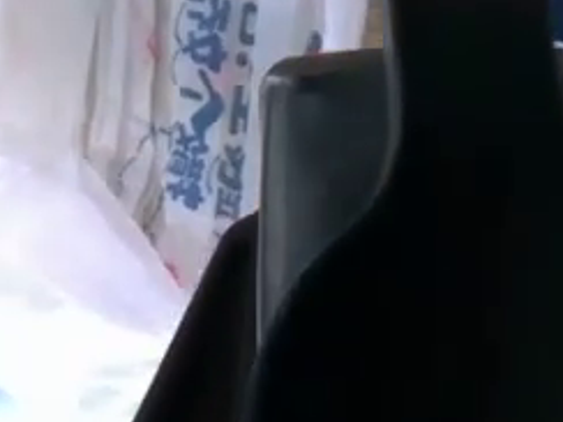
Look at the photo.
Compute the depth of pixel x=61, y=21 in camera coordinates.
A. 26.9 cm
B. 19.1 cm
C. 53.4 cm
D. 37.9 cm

D.

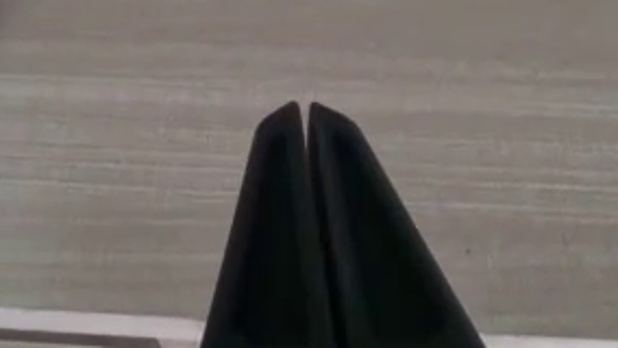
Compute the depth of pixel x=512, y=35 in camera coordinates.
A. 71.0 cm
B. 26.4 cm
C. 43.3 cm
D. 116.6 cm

C.

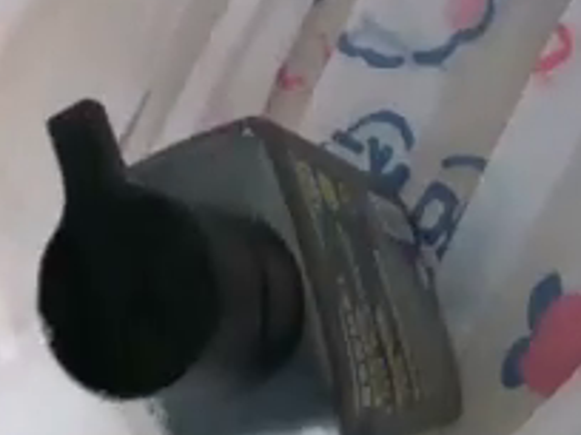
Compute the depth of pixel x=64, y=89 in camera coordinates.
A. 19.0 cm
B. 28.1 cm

B.

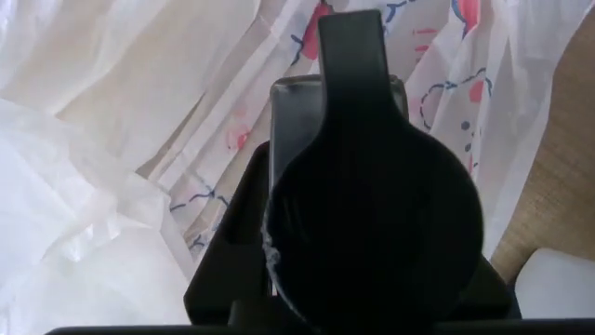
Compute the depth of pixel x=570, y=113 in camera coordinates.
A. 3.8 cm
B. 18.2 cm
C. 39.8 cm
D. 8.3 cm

B.

